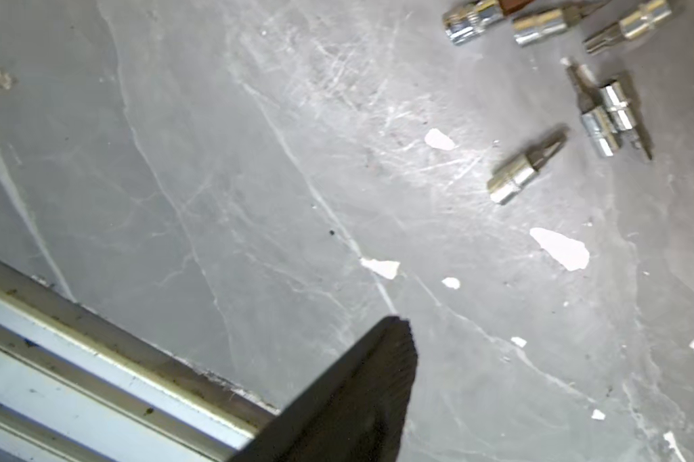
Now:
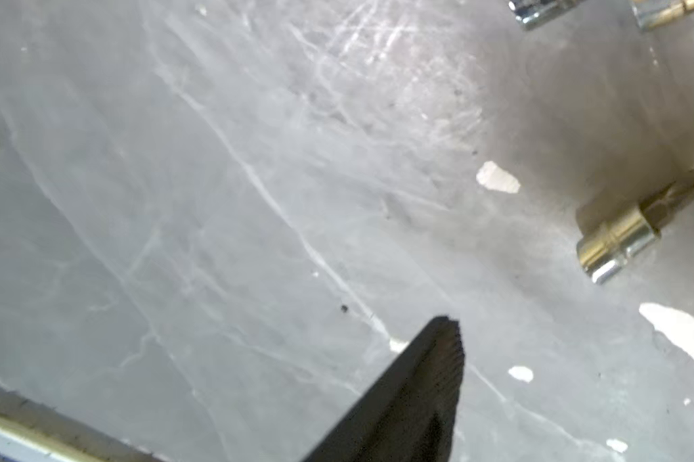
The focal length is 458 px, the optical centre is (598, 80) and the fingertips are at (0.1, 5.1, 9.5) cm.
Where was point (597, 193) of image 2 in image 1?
[501, 149]
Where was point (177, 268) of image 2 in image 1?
[219, 203]
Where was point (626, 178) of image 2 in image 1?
[518, 139]
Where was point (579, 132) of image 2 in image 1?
[489, 110]
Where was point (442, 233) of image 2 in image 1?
[401, 177]
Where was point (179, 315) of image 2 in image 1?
[214, 239]
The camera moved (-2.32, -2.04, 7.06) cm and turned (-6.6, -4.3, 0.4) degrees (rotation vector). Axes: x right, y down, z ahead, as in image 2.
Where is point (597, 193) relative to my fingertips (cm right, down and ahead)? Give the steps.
In image 1: (501, 149)
Lens distortion: small
Corrected for the turn = (501, 149) rotated by (6.6, 4.3, -0.4) degrees = (538, 96)
Parallax in y = 96 - 193 = -97 px
Pixels from centre = 96 - 80 = 16 px
Depth = (focal length · move down - pixels from centre · move ahead) / parallax = (458 · (-2.04) - 16 · 7.06) / (-97) = (-934.32 - 112.96) / (-97) = -1047.28 / (-97) = 10.8 cm
Right of the camera ≈ 0.0 cm
Down from the camera ≈ 2.5 cm
From the fingertips = (right, down, depth) - fingertips = (0.0, 2.5, 10.8) - (0.1, 5.1, 9.5) = (-0.1, -2.6, 1.3) cm
If I closed now, would that point be between the fingertips? no
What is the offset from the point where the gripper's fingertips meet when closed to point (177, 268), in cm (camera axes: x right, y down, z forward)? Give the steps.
In image 1: (219, 203)
Lens distortion: small
Corrected for the turn = (219, 203) rotated by (6.6, 4.3, -0.4) degrees = (282, 145)
Parallax in y = 145 - 268 = -123 px
Pixels from centre = 145 - 80 = 65 px
Depth = (focal length · move down - pixels from centre · move ahead) / parallax = (458 · (-2.04) - 65 · 7.06) / (-123) = (-934.32 - 458.9) / (-123) = -1393.22 / (-123) = 11.3 cm
Right of the camera ≈ -10.4 cm
Down from the camera ≈ 4.3 cm
From the fingertips = (right, down, depth) - fingertips = (-10.4, 4.3, 11.3) - (0.1, 5.1, 9.5) = (-10.5, -0.8, 1.8) cm
If I closed now, would that point be between the fingertips? no
